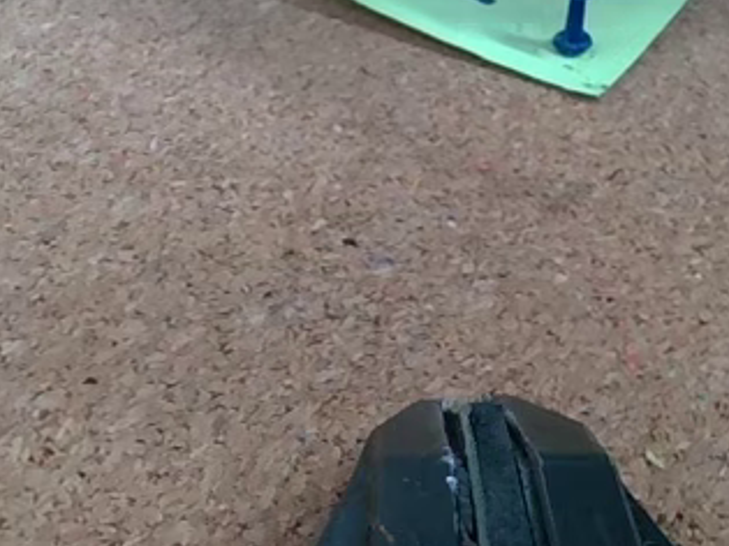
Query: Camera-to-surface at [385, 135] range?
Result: 6.2 in
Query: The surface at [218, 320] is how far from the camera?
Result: 4.8 in
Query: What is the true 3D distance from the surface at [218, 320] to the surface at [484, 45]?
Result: 3.4 in
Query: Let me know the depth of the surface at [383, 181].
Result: 5.8 in
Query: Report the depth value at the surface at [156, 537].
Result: 3.9 in
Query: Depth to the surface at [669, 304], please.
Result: 5.1 in
